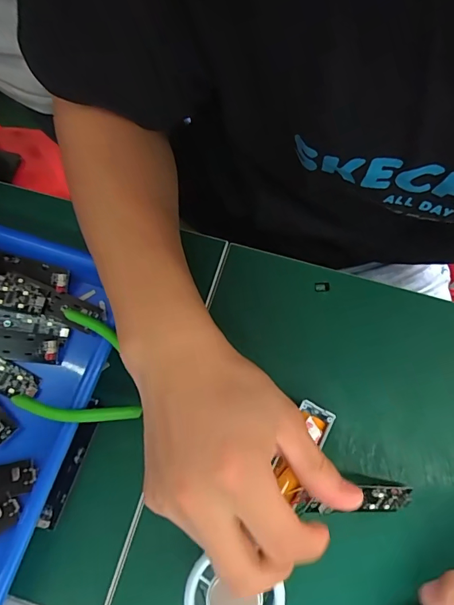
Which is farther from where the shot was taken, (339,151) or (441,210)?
(441,210)

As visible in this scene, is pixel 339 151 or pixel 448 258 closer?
pixel 339 151

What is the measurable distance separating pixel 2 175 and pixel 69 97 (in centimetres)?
58.7

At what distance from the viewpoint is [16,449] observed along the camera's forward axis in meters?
0.350

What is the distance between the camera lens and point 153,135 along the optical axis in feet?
1.055

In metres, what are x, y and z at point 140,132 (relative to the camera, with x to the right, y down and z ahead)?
(-0.062, -0.127, 0.317)

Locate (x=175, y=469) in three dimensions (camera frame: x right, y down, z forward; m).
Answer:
(-0.024, 0.081, 0.219)

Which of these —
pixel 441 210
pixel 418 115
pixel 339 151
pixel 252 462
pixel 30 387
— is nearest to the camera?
pixel 252 462

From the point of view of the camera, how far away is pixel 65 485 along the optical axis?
337mm

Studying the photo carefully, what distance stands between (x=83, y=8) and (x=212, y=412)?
23.4cm

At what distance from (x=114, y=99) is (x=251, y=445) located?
0.812 ft

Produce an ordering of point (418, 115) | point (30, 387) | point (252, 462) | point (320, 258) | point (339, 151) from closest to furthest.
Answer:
point (252, 462) < point (418, 115) < point (339, 151) < point (30, 387) < point (320, 258)

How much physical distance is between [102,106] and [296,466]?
0.269 m

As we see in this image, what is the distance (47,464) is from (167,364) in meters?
0.158

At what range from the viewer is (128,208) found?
295 mm

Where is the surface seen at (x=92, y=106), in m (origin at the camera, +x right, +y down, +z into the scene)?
(-0.092, -0.139, 0.304)

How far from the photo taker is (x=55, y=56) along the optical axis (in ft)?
0.879

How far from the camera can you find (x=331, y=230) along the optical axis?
0.417m

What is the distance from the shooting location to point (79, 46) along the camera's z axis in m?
0.261

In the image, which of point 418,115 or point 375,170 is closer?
point 418,115

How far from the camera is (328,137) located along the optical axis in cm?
26.6

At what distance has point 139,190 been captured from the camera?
303 mm

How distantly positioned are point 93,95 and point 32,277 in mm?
162
